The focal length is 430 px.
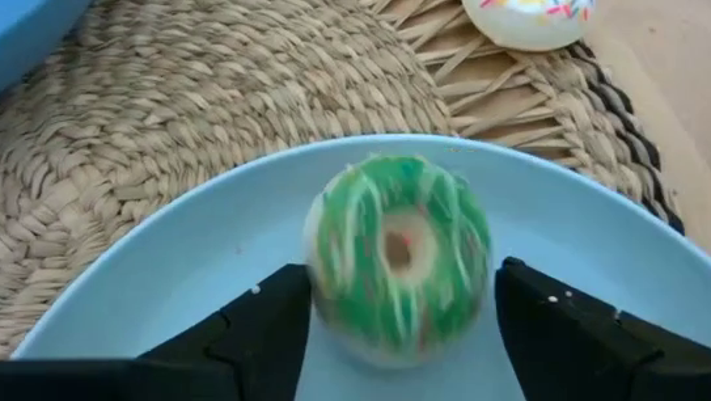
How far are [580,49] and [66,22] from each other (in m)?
0.181

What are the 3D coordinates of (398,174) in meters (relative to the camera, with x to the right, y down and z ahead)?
(0.010, -0.006, 0.102)

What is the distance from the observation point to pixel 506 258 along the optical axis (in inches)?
4.21

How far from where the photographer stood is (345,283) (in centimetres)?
9.4

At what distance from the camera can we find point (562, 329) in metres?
0.075

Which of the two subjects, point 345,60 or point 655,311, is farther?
point 345,60

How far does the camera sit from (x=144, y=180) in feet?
0.449

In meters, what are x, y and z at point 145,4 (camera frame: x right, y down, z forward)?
(-0.086, -0.080, 0.176)

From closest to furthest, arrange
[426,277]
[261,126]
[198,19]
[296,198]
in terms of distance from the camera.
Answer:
[426,277] → [296,198] → [261,126] → [198,19]

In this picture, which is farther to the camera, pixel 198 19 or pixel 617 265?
pixel 198 19

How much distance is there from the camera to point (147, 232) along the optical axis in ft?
0.346

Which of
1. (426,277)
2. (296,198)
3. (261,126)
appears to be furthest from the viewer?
(261,126)

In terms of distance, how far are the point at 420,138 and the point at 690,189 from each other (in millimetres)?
96

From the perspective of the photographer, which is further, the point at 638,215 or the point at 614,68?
the point at 614,68

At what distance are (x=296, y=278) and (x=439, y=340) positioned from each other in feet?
0.112

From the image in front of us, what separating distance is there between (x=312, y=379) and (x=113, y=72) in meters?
0.132

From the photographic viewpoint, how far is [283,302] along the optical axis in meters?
0.079

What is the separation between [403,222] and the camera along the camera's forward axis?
0.100 meters

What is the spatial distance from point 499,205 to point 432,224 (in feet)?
0.091

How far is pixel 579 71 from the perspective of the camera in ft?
0.510

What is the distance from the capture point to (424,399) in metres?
0.103

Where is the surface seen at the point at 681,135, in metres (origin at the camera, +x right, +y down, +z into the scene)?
(0.115, -0.023, 0.147)

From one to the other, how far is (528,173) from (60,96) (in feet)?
0.522
